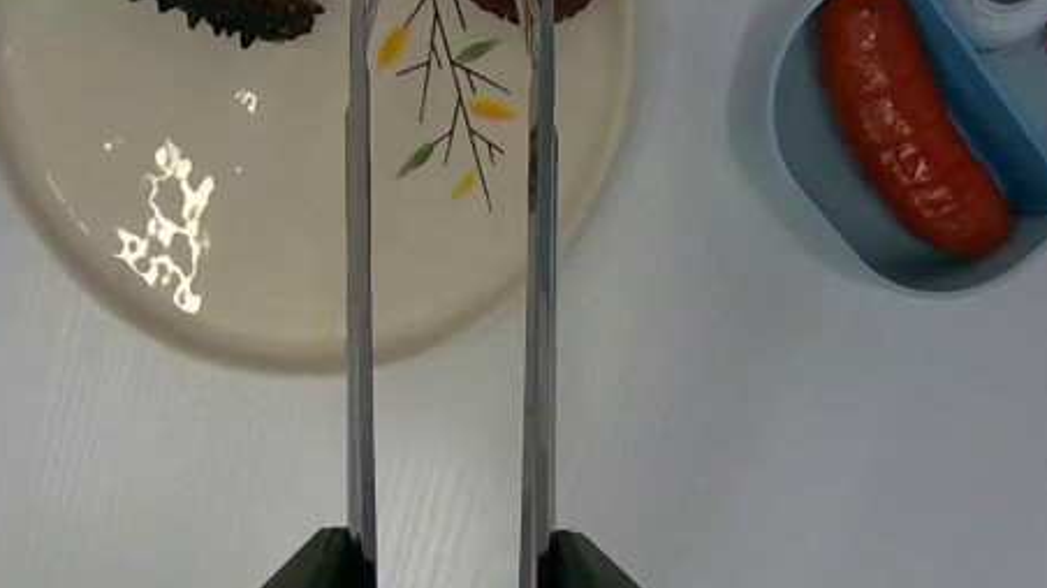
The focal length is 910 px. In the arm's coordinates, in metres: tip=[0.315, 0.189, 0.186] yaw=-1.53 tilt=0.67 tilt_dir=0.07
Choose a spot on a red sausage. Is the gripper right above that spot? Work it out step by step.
Red sausage: pixel (906, 144)
Going straight down, the gripper lands at: (466, 388)
Offset right in the image ≈ 0.133 m
Offset up in the image ≈ 0.079 m
Image right, in the arm's axes = (cos(yaw), sin(yaw)) = (cos(-1.53), sin(-1.53)) = (0.041, -0.999)
Image up, in the arm's axes = (-sin(yaw), cos(yaw)) = (0.999, 0.041)
Move = offset right × image right + offset up × image up = 0.133 × (0.041, -0.999) + 0.079 × (0.999, 0.041) = (0.084, -0.130) m
Goal = tip + move = (0.315, 0.189) + (0.084, -0.130) = (0.399, 0.059) m
Distance to move = √(0.084² + (-0.130)²) = 0.155 m
Lined up (within 0.02 m)? 0.155 ≥ 0.02, so no
